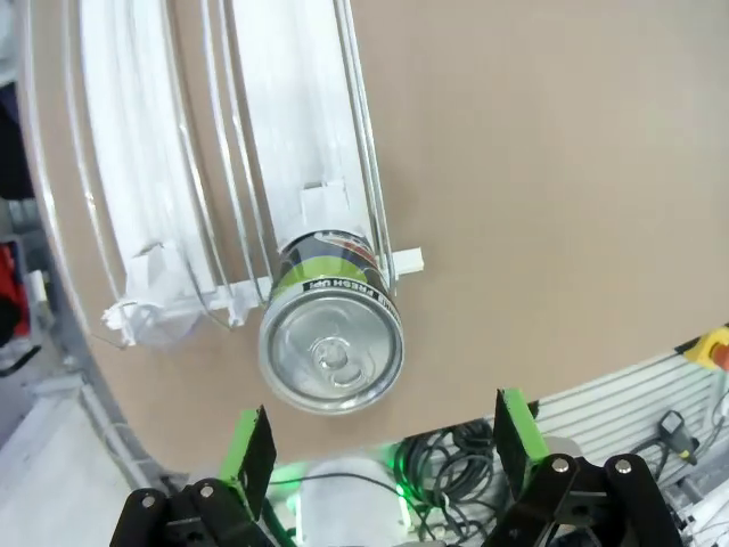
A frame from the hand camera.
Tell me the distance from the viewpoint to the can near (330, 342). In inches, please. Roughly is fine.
The can near (330, 342) sits about 6 in away.

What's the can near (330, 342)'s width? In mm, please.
Around 50 mm, I'd say.

